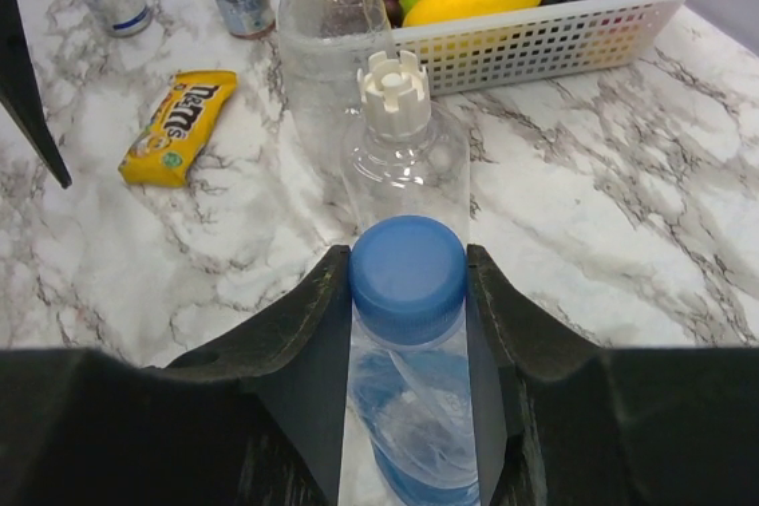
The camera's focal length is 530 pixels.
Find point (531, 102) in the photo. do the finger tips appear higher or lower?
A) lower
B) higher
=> A
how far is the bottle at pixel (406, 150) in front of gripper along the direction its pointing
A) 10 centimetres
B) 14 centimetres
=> A
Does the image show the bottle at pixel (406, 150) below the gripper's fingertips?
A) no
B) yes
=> A
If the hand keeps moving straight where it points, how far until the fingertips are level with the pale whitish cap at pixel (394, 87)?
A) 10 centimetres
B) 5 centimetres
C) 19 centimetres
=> A
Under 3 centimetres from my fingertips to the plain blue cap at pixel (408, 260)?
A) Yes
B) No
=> A
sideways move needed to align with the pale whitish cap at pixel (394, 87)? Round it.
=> Left by 1 centimetre.
